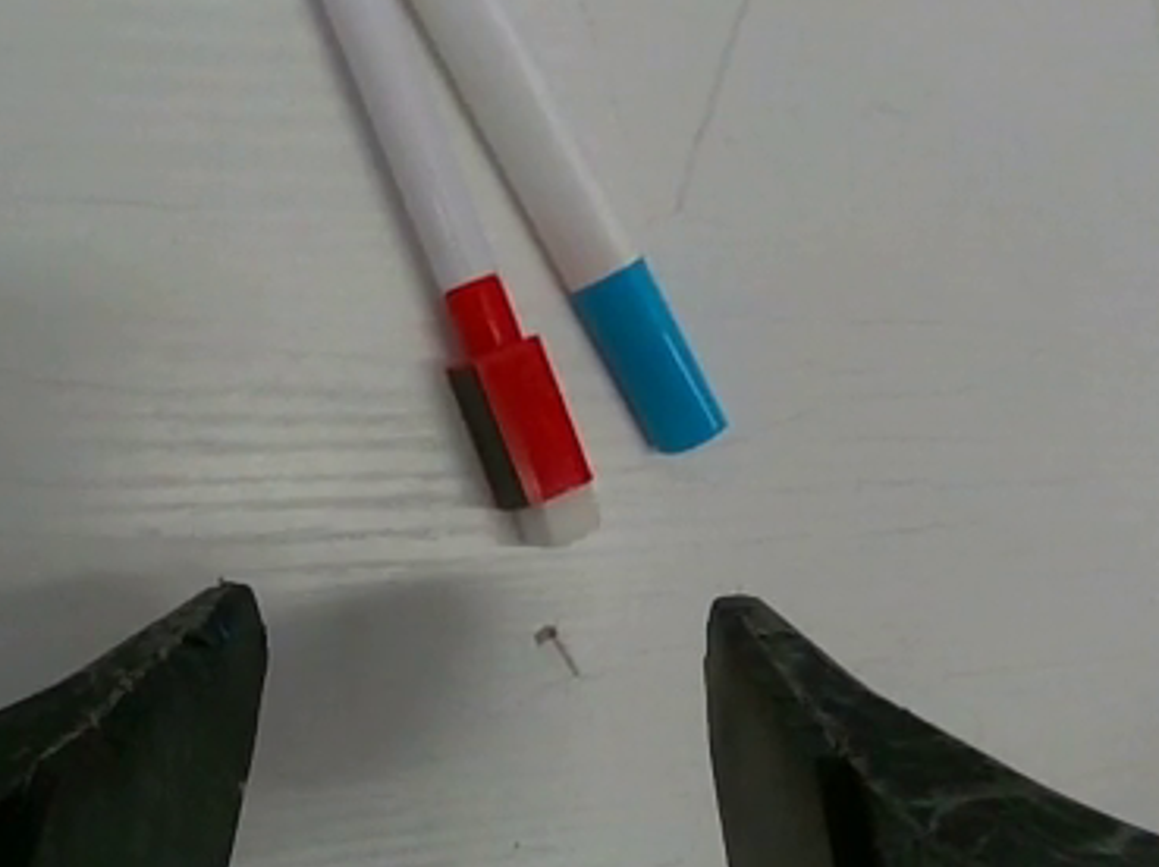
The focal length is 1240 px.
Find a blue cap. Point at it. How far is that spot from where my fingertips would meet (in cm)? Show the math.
Where the fingertips would meet: pixel (478, 622), depth ≈ 14.9 cm
Blue cap: pixel (626, 315), depth ≈ 19.1 cm
Forward = object depth - fingertip depth = 19.1 - 14.9 = 4.2 cm
Right of the fingertips ≈ 2.1 cm
Down from the fingertips ≈ -4.3 cm
Distance = sqrt(forward^2 + right^2 + down^2) = sqrt(4.2^2 + 2.1^2 + (-4.3)^2) = 6.4 cm
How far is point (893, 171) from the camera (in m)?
0.220
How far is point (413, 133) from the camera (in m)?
0.181
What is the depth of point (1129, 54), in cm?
24.1
